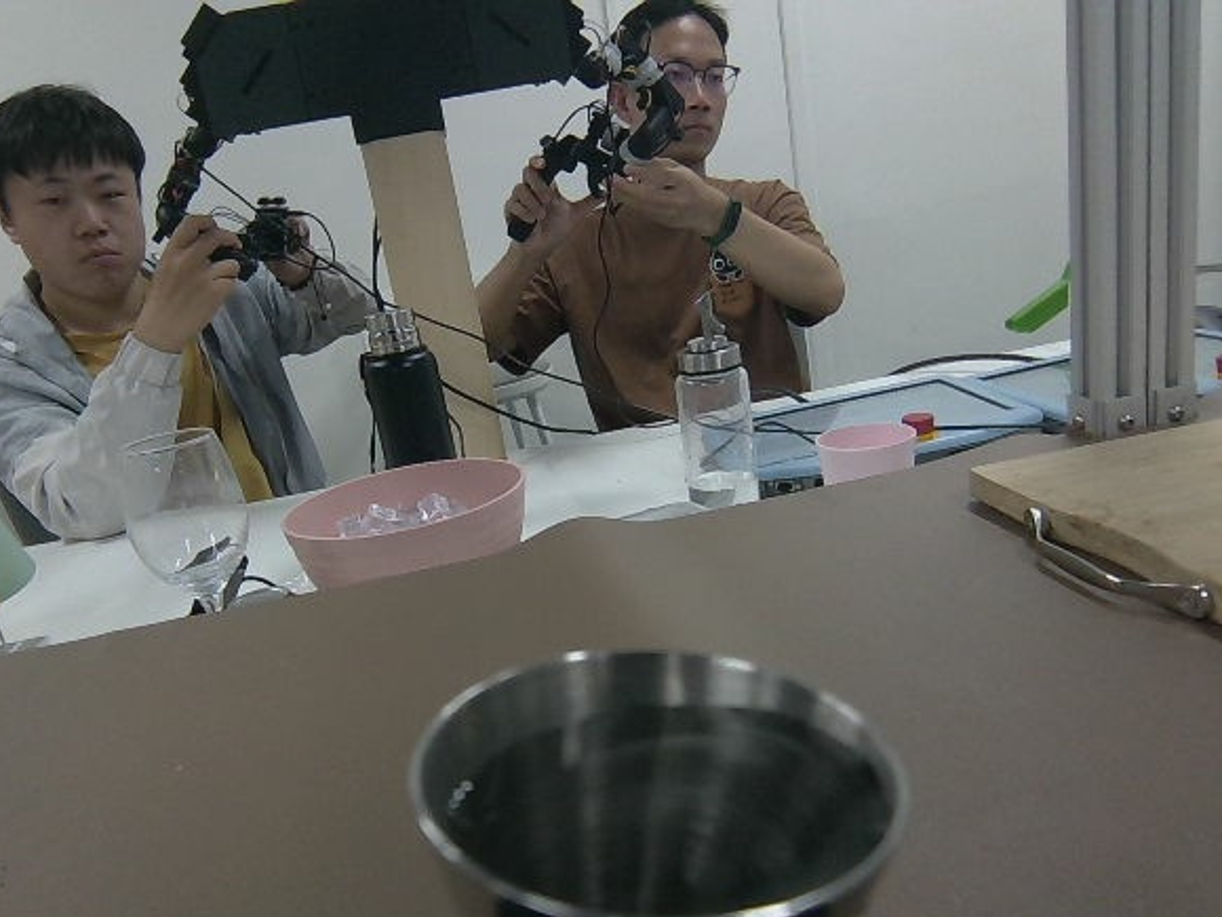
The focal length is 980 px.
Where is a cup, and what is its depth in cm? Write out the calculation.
Location: (856, 452)
Endpoints: (821, 459), (915, 438)
Span in pixels = √((915 − 821)² + (459 − 438)²) = 96 px
Real span ≈ 7.2 cm
Depth = focal length × real span ÷ span in pixels = 980 × 7.2 ÷ 96 = 73.5 cm
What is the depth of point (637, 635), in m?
0.450
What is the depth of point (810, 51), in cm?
236.0
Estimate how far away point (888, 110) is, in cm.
243.5
